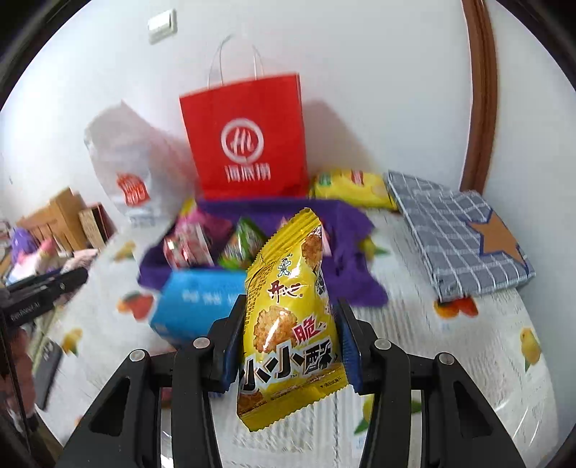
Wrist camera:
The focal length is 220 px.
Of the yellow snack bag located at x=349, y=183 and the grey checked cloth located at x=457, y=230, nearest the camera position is the grey checked cloth.
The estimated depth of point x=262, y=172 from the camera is 40.6 cm.
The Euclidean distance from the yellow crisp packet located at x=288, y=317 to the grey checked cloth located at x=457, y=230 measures 41.1 cm.
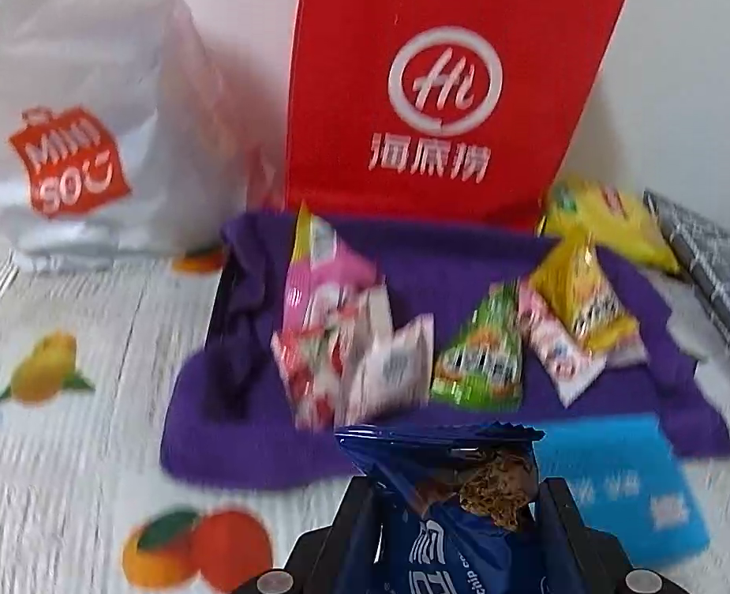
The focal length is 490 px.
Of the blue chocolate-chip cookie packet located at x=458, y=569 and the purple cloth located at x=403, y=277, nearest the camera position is the blue chocolate-chip cookie packet.
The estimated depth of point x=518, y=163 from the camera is 37.4 cm.
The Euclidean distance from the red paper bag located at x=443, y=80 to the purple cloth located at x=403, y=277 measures 15.7 cm.
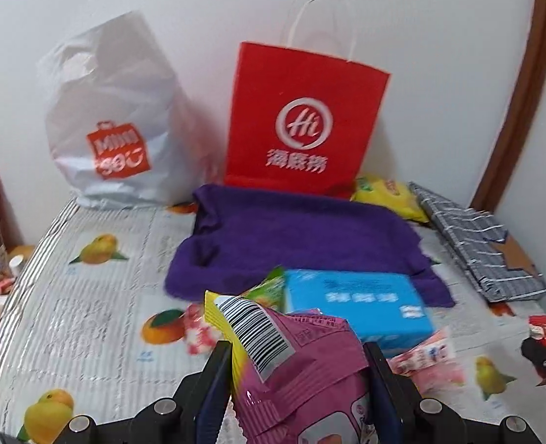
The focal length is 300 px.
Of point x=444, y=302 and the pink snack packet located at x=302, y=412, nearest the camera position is the pink snack packet located at x=302, y=412.
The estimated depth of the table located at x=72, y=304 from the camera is 28.0 cm.
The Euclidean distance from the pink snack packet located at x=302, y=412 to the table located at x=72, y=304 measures 31.5 cm.
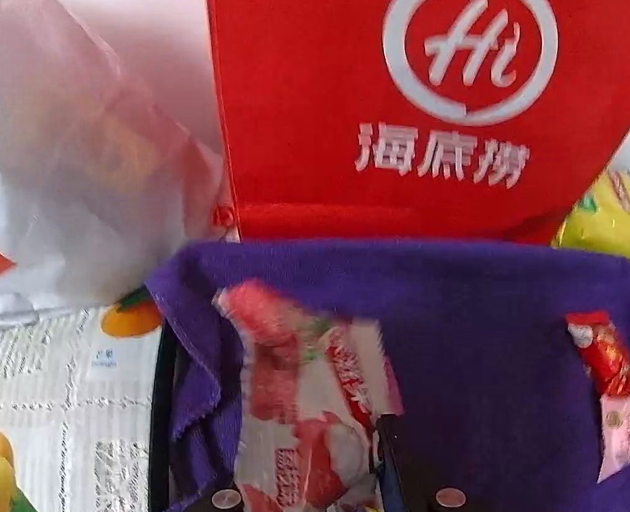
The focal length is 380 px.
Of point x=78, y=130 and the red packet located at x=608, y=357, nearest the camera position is point x=78, y=130.
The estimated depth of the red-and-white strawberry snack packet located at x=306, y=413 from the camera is 9.7 cm.
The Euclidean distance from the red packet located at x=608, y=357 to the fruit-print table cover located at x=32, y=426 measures 35.9 cm.
